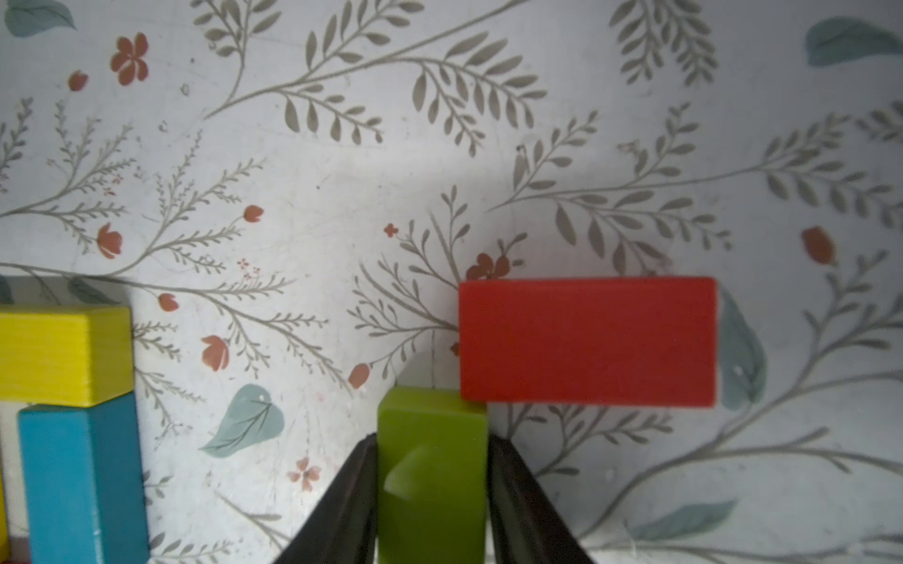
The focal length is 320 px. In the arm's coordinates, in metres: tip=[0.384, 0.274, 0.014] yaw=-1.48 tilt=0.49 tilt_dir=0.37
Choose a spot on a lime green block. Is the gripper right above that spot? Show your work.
Lime green block: pixel (432, 487)
Where the gripper would land: (440, 456)
Gap right in the picture ≈ 0.000 m
Gap up in the picture ≈ -0.002 m
Picture right, in the arm's axes = (cos(yaw), sin(yaw)) = (cos(-1.48), sin(-1.48)) = (0.091, -0.996)
Picture up, in the arm's axes = (-sin(yaw), cos(yaw)) = (0.996, 0.091)
Move = gap right × picture right + gap up × picture up = 0.000 × (0.091, -0.996) + (-0.002) × (0.996, 0.091) = (-0.002, 0.000) m
Goal = tip + move = (0.384, 0.274) + (-0.002, 0.000) = (0.382, 0.274) m
Length of the move = √((-0.002)² + 0.000²) = 0.002 m
Lined up (within 0.02 m)? 0.002 < 0.02, so yes
